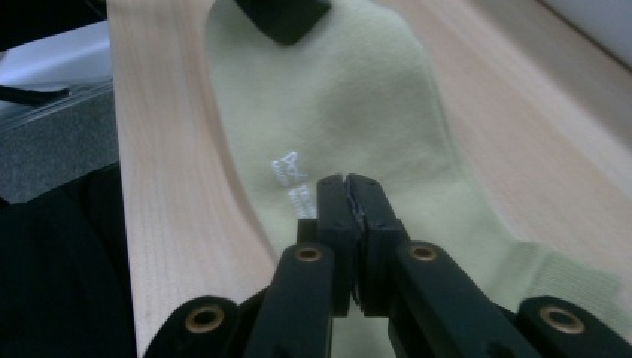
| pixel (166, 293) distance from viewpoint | 0.127 metres. |
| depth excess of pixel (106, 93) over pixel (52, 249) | 0.895 metres. |
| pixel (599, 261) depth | 0.115 metres. |
